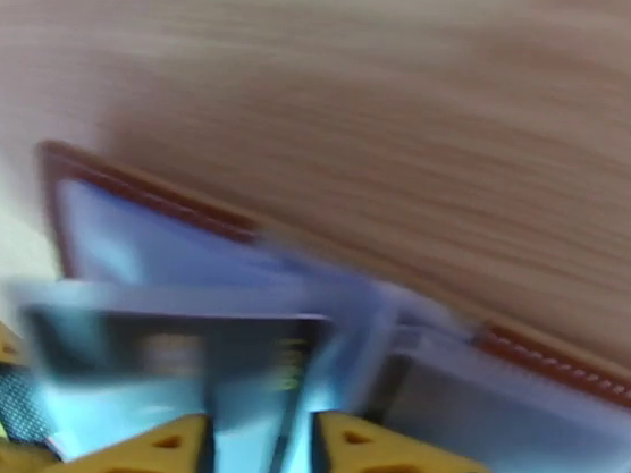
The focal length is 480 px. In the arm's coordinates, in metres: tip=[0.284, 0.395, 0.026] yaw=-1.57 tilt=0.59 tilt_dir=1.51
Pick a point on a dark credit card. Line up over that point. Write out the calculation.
Dark credit card: at (161, 355)
Spot straight below the gripper: (273, 425)
Offset right in the picture ≈ -0.016 m
Offset up in the picture ≈ 0.022 m
Picture right, in the arm's axes = (cos(yaw), sin(yaw)) = (cos(-1.57), sin(-1.57)) = (0.001, -1.000)
Picture up, in the arm's axes = (-sin(yaw), cos(yaw)) = (1.000, 0.001)
Move = offset right × picture right + offset up × picture up = -0.016 × (0.001, -1.000) + 0.022 × (1.000, 0.001) = (0.022, 0.016) m
Target = tip + move = (0.284, 0.395) + (0.022, 0.016) = (0.306, 0.411) m
Distance to move = √(0.022² + 0.016²) = 0.027 m
Already lined up (within 0.02 m)? 0.027 ≥ 0.02, so no
